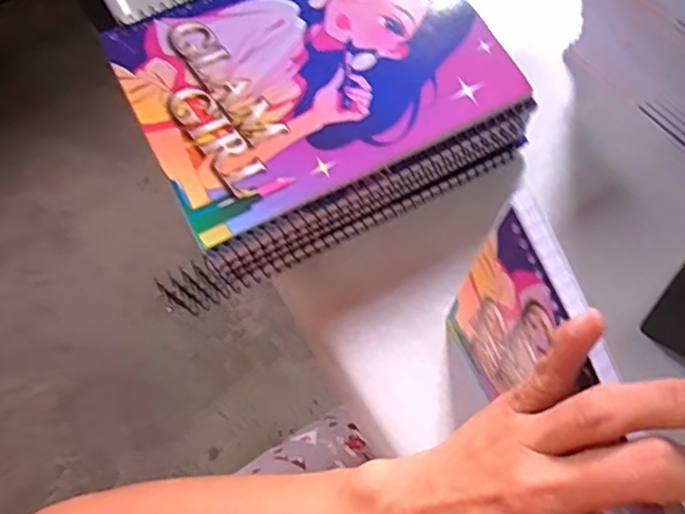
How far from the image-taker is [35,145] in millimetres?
1265

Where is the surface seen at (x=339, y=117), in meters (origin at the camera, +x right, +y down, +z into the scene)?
(0.001, -0.075, 0.344)

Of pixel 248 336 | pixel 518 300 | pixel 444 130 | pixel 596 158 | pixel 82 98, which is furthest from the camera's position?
pixel 82 98

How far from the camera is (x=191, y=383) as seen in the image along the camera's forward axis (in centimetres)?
111.1

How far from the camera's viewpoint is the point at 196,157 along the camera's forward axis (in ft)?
1.122

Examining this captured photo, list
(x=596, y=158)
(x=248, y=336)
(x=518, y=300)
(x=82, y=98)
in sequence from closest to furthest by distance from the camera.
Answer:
(x=518, y=300) → (x=596, y=158) → (x=248, y=336) → (x=82, y=98)

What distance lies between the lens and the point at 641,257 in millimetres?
348

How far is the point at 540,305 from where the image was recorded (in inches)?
8.82

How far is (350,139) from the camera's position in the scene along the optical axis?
0.338 metres

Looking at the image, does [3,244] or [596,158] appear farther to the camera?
[3,244]

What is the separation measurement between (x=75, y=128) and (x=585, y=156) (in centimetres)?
112.4

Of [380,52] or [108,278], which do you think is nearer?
[380,52]

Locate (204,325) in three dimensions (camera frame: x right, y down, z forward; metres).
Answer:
(-0.239, 0.123, 1.199)

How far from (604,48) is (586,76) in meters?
0.023

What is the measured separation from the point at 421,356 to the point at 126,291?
95.8 centimetres

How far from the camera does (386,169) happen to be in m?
0.336

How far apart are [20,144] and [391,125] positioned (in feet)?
3.669

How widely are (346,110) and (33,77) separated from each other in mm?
1158

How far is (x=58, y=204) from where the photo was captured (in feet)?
4.046

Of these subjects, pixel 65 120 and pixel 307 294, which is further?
pixel 65 120

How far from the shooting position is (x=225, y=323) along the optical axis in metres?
1.198

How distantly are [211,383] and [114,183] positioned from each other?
424 millimetres

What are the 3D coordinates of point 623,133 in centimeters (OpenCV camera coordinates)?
(17.8, -7.8, 37.3)
